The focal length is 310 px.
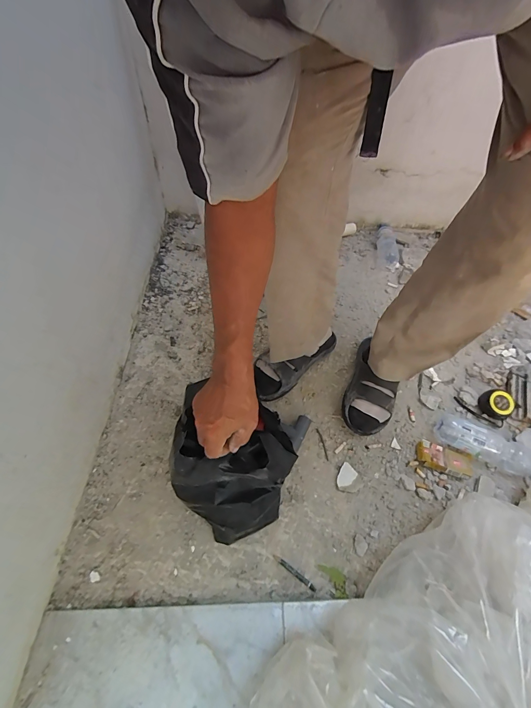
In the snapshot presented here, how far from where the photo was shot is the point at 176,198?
3.691 feet

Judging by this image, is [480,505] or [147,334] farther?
[147,334]

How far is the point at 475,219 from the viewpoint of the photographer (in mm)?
459

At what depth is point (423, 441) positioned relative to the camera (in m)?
0.725

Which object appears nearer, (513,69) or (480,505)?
(513,69)

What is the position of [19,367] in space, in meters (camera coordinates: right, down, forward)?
(-0.342, 0.018, 0.437)

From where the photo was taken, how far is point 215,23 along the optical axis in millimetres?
188

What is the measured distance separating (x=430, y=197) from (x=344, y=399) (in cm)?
86.9

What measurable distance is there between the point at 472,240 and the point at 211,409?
1.468 feet

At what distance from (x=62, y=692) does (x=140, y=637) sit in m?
0.110

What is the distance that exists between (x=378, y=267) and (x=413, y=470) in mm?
703

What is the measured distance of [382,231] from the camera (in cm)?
116.3

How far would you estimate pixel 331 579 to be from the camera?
555 millimetres

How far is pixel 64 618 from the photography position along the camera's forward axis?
0.495 meters

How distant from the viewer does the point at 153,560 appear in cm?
55.2

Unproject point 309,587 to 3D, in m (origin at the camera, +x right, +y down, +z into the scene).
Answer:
(0.077, 0.408, 0.550)

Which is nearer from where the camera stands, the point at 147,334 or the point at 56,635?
the point at 56,635

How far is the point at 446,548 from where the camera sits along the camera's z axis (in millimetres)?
492

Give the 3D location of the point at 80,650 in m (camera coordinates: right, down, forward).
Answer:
(-0.278, 0.445, 0.472)

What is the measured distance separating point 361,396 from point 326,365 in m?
0.161

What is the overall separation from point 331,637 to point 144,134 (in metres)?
1.220

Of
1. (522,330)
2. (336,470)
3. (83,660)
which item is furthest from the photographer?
(522,330)

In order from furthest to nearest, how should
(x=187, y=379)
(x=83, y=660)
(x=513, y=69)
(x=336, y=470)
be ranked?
1. (x=187, y=379)
2. (x=336, y=470)
3. (x=83, y=660)
4. (x=513, y=69)
